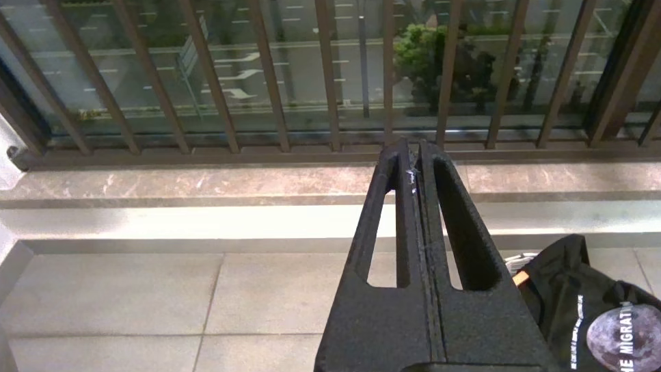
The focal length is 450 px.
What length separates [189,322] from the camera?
3.940ft

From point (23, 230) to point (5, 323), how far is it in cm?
24.9

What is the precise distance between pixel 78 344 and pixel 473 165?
43.34 inches

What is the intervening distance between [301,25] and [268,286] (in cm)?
70.2

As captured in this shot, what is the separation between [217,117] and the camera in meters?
1.072

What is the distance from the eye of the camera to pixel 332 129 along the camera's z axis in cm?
104.9

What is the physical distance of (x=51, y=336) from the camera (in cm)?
122.6

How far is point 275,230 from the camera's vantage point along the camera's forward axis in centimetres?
124.2

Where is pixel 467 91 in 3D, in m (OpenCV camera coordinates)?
(0.313, -0.215, 0.973)

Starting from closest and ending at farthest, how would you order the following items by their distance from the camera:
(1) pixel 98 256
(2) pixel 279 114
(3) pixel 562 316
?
(3) pixel 562 316, (2) pixel 279 114, (1) pixel 98 256

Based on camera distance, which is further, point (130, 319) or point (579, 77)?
point (130, 319)

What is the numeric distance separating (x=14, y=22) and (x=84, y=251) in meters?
0.677

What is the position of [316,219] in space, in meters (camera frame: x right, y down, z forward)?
(-0.032, 0.089, 1.204)

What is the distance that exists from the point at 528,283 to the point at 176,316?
0.886 meters

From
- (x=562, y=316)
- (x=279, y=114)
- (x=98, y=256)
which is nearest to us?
(x=562, y=316)

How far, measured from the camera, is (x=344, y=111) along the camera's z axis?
103.7 cm

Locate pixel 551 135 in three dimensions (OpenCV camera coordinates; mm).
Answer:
(552, -125, 1047)

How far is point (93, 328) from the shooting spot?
1223 mm

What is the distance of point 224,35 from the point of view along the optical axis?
2.960 ft

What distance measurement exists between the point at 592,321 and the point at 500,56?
21.63 inches

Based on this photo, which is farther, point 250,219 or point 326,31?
point 250,219

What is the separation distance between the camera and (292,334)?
45.19 inches
